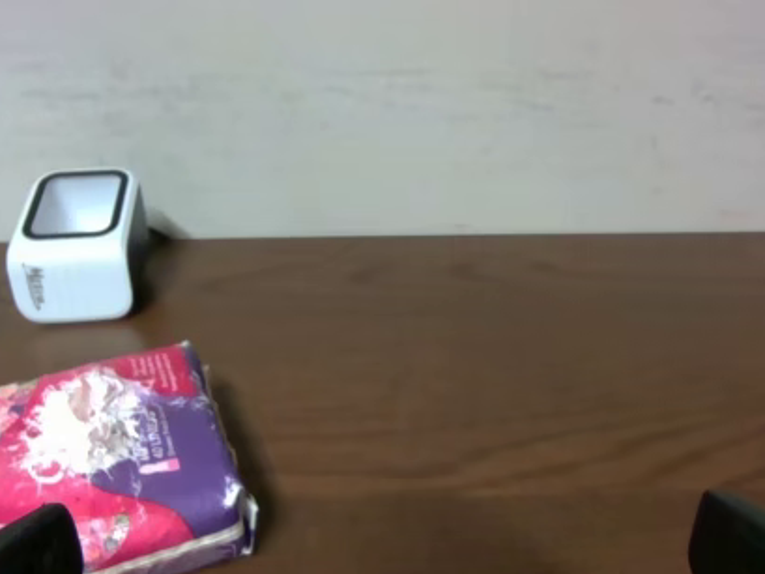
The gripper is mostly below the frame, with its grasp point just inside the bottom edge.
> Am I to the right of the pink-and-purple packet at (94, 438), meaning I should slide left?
Yes.
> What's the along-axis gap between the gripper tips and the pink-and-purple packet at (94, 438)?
15.1 cm.
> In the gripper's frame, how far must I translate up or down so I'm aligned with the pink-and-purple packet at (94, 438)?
8.2 cm down.
